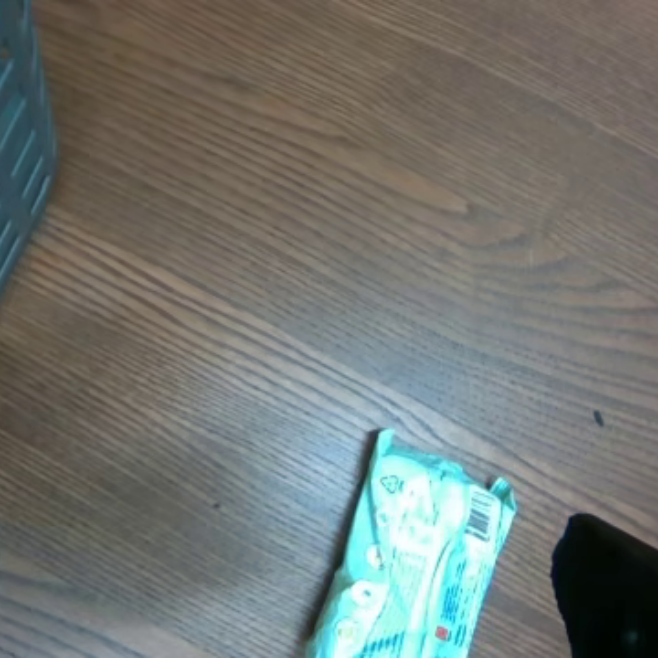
Input: Relative to the small teal packet at column 430, row 530, is a rightward gripper move in the camera view a move away from or toward it?
Output: Toward.
Input: If the gripper was sweeping leftward in the camera view to line up with the small teal packet at column 430, row 530 and stopped now, which describes its error, stopped short or overshot?
Output: Overshot.
